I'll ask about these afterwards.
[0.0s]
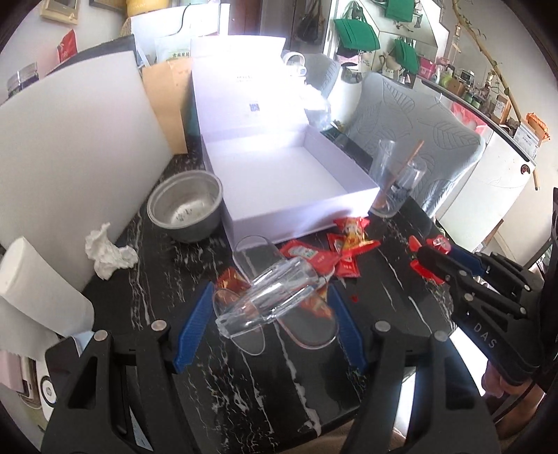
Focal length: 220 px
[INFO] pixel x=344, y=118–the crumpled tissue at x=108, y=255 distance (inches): 102.8
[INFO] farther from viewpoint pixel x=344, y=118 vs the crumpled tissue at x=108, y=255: pixel x=344, y=118
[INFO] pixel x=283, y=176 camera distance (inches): 14.7
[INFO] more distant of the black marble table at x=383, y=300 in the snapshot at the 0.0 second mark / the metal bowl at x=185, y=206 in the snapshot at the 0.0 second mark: metal bowl
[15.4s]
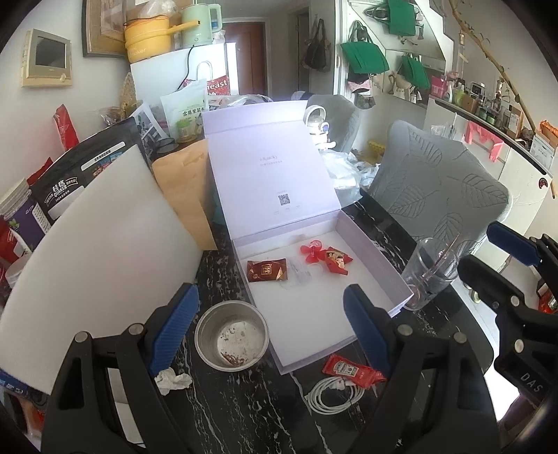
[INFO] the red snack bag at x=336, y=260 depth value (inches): 14.1
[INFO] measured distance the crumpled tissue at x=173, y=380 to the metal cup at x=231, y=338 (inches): 4.5
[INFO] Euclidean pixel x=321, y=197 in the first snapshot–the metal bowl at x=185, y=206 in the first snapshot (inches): 8.5
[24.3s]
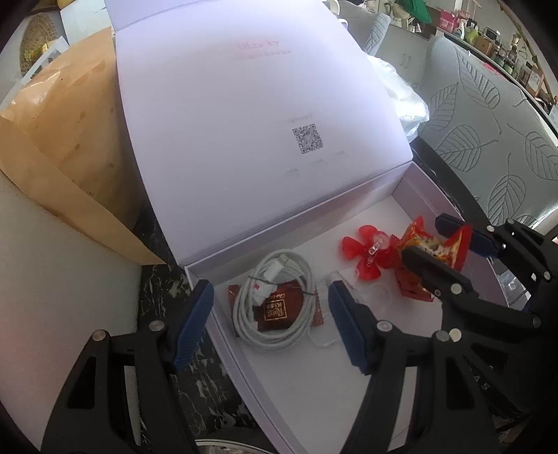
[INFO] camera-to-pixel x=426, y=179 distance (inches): 6.5
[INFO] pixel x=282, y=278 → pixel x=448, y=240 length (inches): 5.0
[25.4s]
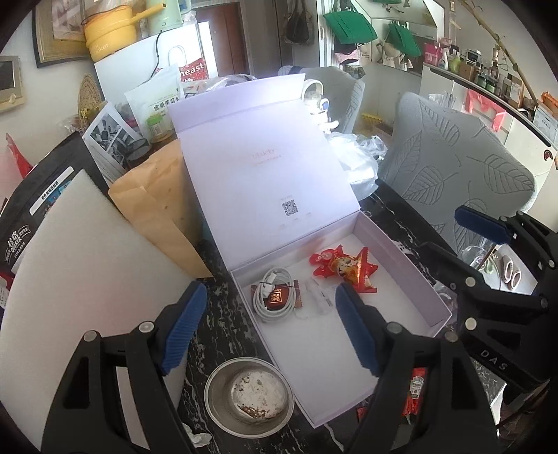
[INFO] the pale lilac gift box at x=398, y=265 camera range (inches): 11.0
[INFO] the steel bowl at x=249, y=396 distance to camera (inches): 8.2
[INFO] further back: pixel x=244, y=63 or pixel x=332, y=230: pixel x=244, y=63
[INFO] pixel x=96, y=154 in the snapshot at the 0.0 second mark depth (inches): 7.7
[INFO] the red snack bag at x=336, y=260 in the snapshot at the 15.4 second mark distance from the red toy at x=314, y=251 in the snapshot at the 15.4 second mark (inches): 1.9
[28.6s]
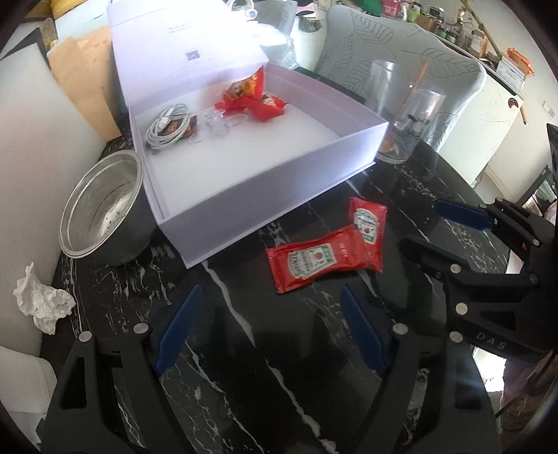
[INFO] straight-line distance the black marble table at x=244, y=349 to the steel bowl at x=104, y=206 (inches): 7.3
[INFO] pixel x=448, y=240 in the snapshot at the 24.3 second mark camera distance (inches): 4.4
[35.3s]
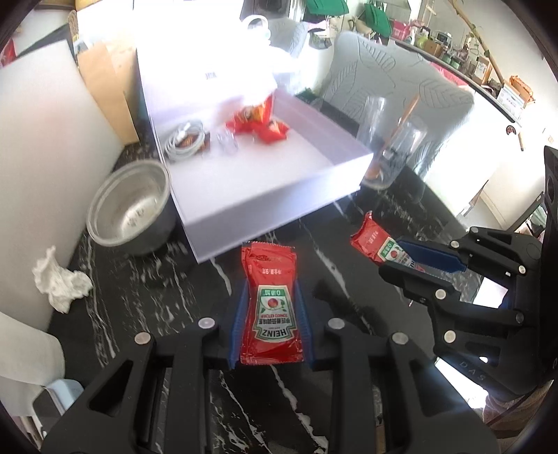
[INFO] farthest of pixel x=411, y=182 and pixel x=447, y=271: pixel x=411, y=182
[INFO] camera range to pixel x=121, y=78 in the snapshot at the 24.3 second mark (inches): 4.0
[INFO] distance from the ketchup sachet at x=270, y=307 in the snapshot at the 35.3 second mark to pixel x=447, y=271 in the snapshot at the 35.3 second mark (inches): 5.1
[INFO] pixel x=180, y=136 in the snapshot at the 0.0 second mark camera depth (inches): 14.7
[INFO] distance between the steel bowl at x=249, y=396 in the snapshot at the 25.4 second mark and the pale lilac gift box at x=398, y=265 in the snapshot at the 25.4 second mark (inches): 11.0
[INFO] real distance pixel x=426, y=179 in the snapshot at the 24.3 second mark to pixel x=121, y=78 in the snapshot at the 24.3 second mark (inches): 11.0
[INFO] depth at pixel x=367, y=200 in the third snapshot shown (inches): 7.5
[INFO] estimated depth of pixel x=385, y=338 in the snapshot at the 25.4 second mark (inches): 2.6
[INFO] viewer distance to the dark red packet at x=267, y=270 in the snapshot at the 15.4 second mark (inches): 14.4
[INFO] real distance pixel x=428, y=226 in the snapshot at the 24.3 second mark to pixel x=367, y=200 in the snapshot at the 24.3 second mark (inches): 3.1
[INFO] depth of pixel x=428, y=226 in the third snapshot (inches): 7.2
